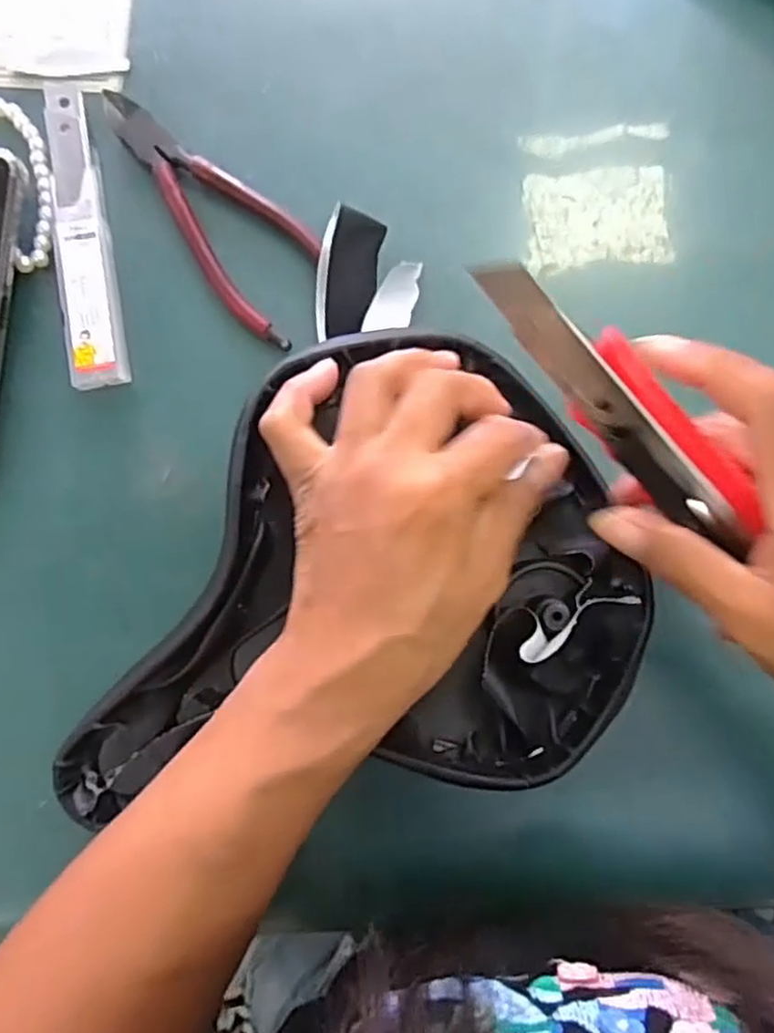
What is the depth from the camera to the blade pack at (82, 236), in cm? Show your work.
Edges: (58, 82), (101, 389)
Physical size across the view ≈ 14.9 cm
Size in pixels = √((101 − 58)² + (389 − 82)²) = 310 px
Focal length ≈ 700 px
Distance = focal length × physical size / size in pixels = 700 × 14.9 / 310 = 33.6 cm
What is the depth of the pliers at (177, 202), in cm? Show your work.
Edges: (103, 92), (316, 264)
Physical size across the view ≈ 13.3 cm
Size in pixels = √((316 − 103)² + (264 − 92)²) = 274 px
Distance = focal length × physical size / size in pixels = 700 × 13.3 / 274 = 34.0 cm
